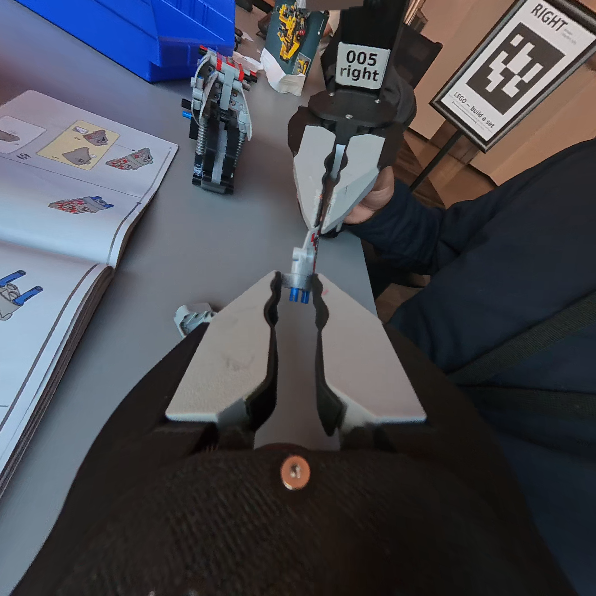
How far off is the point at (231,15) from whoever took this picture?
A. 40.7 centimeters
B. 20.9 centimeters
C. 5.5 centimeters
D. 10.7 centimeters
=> A
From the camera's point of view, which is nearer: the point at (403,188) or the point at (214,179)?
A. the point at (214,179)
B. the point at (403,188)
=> A
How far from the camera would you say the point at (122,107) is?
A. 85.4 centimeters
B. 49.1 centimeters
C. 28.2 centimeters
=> C
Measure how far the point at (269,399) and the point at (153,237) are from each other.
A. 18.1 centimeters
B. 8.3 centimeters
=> A
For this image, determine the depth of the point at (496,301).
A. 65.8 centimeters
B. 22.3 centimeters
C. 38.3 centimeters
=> B
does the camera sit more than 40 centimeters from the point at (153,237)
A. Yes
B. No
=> B
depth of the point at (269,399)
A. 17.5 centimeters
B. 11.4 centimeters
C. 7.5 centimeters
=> C
